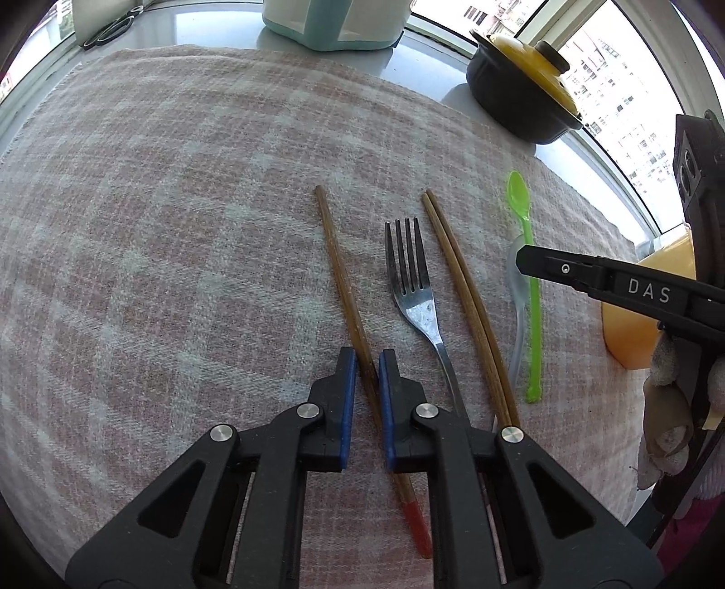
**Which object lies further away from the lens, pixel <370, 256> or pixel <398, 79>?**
Pixel <398, 79>.

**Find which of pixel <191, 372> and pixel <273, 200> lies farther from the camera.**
Pixel <273, 200>.

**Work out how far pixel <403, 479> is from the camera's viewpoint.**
0.115 m.

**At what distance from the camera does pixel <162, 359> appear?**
0.098 m.

